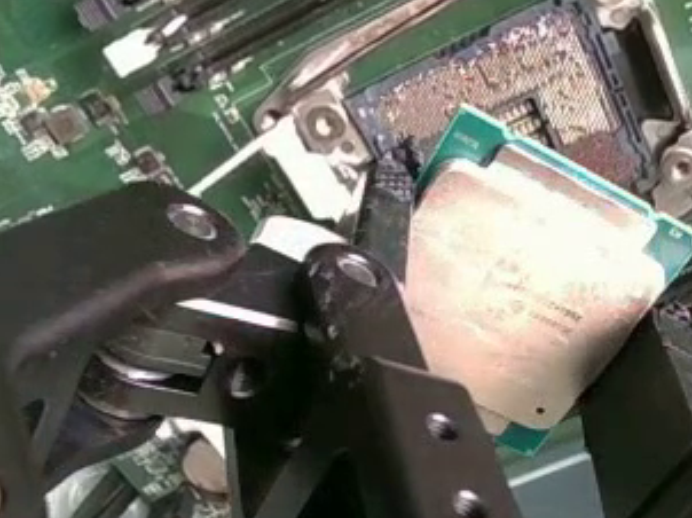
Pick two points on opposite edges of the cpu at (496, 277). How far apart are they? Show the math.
True size ≈ 3.9 cm
Opposite edges: (410, 228), (619, 348)
Apparent size = √((619 − 410)² + (348 − 228)²) = 241 px
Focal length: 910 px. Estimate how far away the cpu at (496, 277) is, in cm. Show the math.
Depth = focal length × true size ÷ apparent size = 910 × 3.9 ÷ 241 = 14.7 cm
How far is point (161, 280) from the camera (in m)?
0.095
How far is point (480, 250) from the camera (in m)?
0.145
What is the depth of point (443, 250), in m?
0.146
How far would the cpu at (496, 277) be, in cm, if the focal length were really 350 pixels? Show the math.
Depth = focal length × true size ÷ apparent size = 350 × 3.9 ÷ 241 = 5.7 cm
